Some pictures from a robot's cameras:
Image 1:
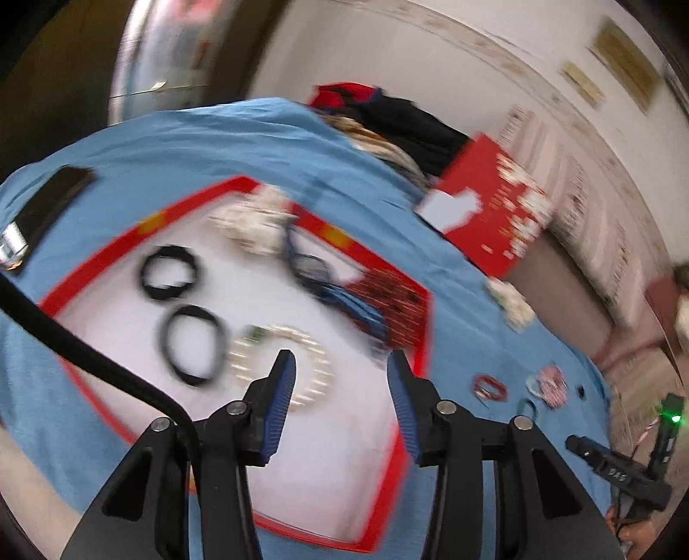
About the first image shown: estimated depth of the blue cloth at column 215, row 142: 0.339 m.
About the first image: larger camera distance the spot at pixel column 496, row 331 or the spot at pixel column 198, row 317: The spot at pixel column 496, row 331.
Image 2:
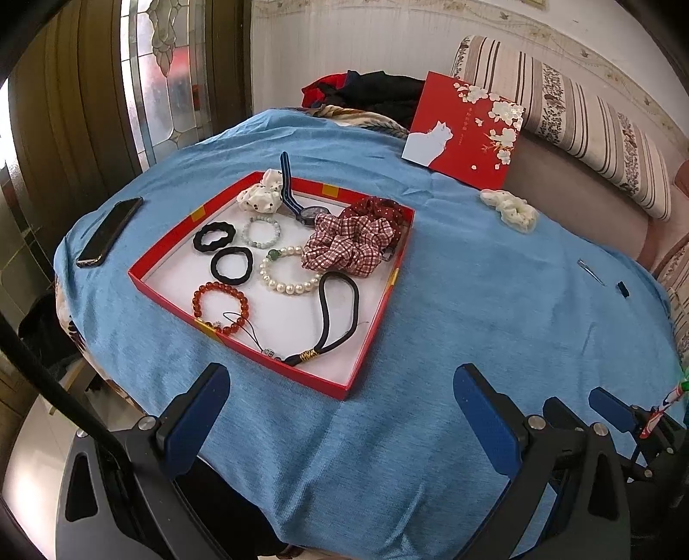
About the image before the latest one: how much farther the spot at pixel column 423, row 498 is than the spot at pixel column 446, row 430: 0.091 m.
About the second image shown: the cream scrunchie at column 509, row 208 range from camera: 0.402 m.
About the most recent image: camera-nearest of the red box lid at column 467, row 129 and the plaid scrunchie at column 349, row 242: The plaid scrunchie.
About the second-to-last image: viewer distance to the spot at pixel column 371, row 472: 0.157 m.
